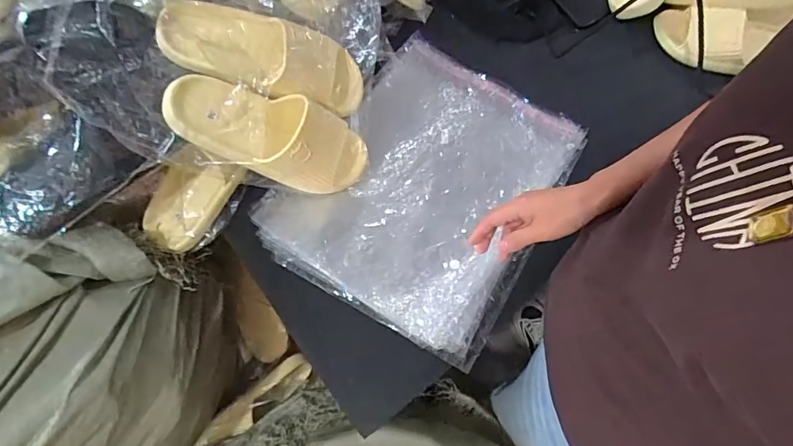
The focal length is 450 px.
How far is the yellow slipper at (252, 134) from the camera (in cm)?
56.4
